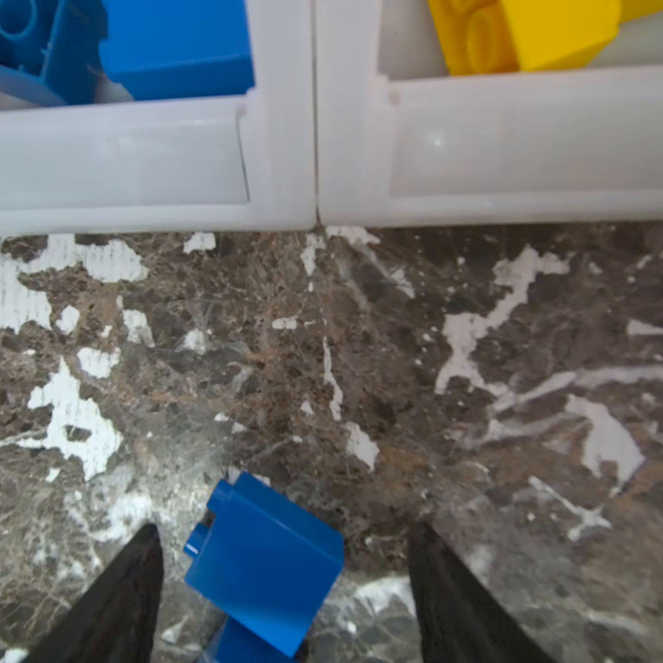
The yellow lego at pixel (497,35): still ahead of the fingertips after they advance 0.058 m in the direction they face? no
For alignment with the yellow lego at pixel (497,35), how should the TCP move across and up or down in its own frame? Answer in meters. Go 0.048 m right and 0.105 m up.
